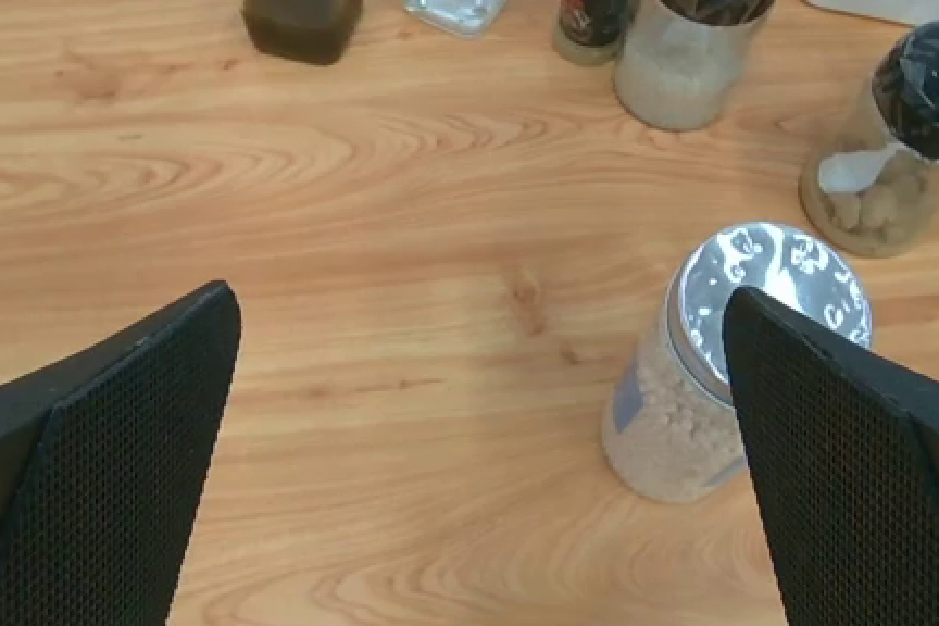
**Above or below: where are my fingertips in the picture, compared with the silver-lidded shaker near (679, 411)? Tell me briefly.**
The fingertips appear above the silver-lidded shaker near (679, 411) in the picture.

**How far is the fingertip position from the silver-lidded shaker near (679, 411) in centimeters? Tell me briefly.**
14.4 centimetres in a straight line.

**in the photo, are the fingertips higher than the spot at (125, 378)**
Yes.

